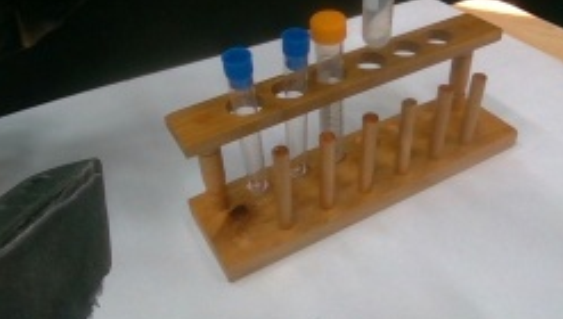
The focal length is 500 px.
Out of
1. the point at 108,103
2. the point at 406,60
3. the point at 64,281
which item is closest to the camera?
the point at 64,281

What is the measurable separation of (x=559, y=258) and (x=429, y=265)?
3.08 inches

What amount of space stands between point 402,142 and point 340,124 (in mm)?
43

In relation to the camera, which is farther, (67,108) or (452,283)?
(67,108)

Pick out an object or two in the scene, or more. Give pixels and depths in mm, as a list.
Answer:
- orange cap (329, 23): 277 mm

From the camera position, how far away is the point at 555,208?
0.323 meters

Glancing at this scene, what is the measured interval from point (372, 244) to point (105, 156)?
0.226m

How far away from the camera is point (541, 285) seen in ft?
0.914

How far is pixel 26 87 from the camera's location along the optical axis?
1.208 m

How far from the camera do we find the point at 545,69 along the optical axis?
0.455 m

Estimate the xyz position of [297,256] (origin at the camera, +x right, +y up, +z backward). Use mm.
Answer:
(10, -60, -309)

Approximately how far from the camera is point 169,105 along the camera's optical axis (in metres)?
0.453

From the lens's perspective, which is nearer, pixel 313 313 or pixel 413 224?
pixel 313 313

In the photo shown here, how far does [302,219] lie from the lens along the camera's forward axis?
0.312m

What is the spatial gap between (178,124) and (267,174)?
0.289 feet

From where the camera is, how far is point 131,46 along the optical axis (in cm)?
120.8

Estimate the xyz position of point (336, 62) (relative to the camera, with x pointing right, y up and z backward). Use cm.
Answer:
(3.3, 5.8, -29.4)

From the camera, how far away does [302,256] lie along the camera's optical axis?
1.013 ft
